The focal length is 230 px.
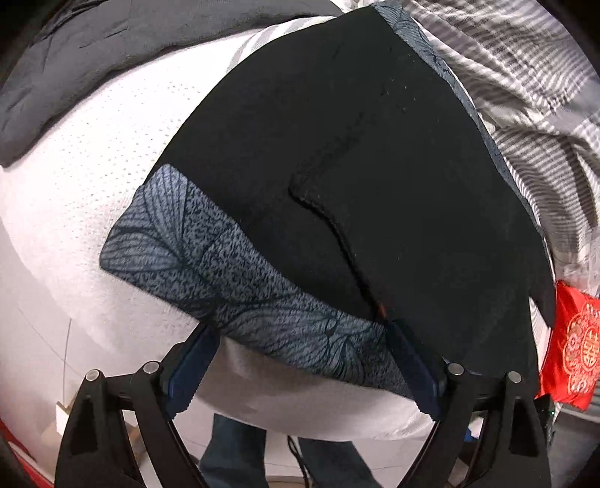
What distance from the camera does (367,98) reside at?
0.471ft

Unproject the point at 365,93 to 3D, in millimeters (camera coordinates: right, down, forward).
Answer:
(49, -125, 143)

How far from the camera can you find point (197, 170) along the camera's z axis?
0.108 metres

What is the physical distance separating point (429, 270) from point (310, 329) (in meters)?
0.104

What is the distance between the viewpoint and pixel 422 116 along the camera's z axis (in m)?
0.163

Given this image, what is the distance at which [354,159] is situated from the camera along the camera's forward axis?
0.139 metres

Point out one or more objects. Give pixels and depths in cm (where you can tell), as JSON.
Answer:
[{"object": "bed", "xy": [86, 158]}, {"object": "black pants", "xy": [368, 158], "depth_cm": 14.2}, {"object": "red cushion", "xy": [574, 345]}, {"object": "grey garment", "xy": [75, 64]}]

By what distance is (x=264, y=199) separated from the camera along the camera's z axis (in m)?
0.121

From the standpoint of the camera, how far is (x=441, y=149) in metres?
0.169

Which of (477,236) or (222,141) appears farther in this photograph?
(477,236)

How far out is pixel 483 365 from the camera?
0.169 meters

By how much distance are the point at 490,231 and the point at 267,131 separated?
0.767 ft

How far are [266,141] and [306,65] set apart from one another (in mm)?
76

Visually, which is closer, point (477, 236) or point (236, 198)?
point (236, 198)

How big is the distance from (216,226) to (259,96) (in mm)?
86

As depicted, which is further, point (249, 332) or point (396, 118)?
point (396, 118)

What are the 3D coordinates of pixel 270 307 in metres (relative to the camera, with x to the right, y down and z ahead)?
(-0.016, 0.026, 0.114)

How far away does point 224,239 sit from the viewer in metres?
0.108
